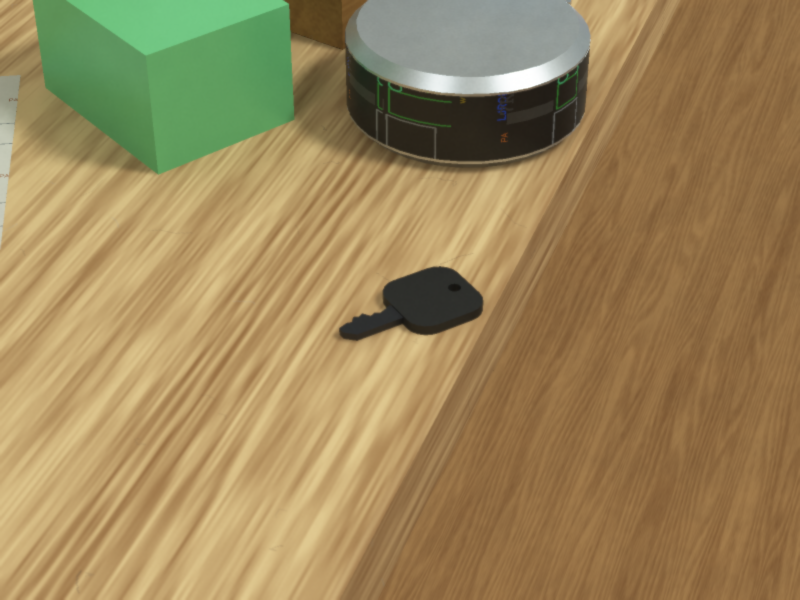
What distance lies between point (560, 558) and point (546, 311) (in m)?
0.404

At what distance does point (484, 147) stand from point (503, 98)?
19 millimetres

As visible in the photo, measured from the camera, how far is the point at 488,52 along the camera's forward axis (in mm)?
562

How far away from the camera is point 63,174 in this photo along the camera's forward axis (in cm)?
56.7

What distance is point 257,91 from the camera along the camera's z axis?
57.8 cm

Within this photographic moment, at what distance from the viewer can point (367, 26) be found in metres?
0.577

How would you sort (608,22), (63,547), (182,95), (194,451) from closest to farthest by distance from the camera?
(63,547), (194,451), (182,95), (608,22)

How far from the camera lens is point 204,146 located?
0.574 m

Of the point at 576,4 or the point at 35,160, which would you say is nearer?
the point at 35,160

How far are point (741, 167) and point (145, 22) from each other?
176.2 cm

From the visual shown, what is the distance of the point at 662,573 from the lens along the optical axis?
1.641 meters

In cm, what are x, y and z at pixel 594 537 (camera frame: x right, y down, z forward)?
(19.5, 23.8, 168.1)

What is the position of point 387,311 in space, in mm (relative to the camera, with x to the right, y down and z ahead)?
(-4, 3, 500)

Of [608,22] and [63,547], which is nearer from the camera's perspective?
[63,547]

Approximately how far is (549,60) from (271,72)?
96mm

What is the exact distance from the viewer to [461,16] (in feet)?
1.912

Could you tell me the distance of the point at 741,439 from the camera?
5.900 ft
